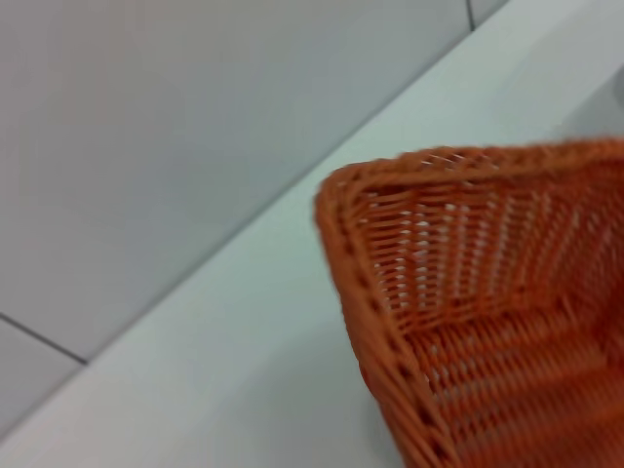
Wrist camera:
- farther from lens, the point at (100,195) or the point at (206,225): The point at (206,225)
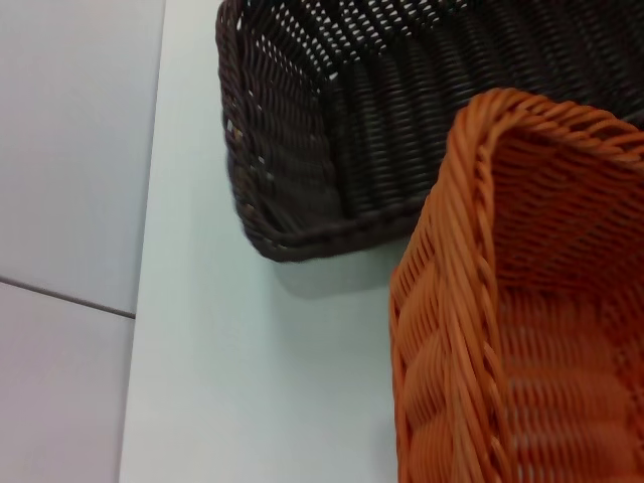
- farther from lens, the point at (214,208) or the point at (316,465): The point at (214,208)
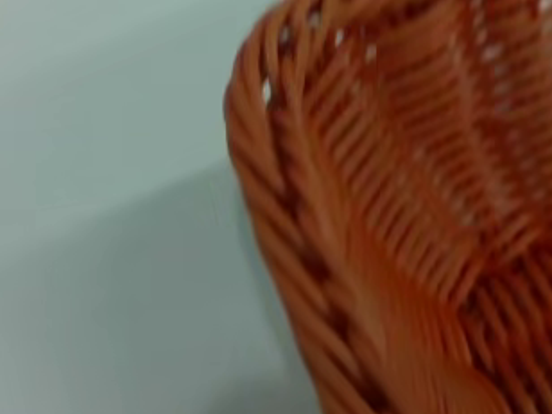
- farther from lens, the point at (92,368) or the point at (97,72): The point at (97,72)
